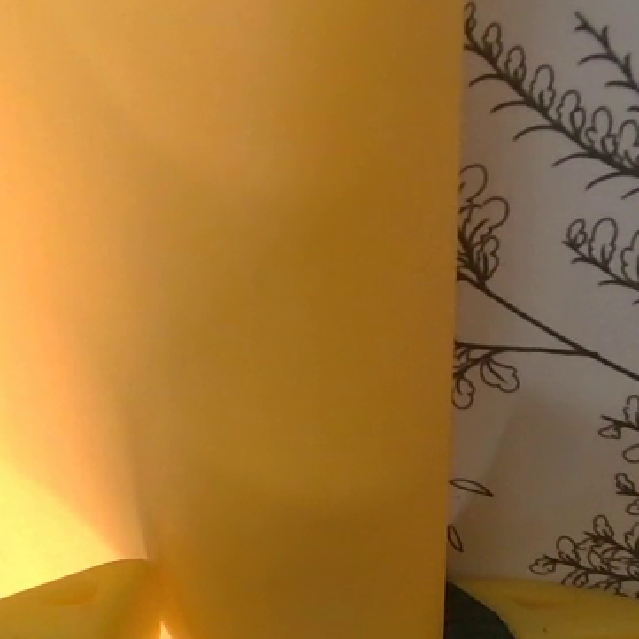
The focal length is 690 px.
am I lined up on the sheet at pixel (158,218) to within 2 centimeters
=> Nope.
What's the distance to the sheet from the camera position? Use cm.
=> 7.6
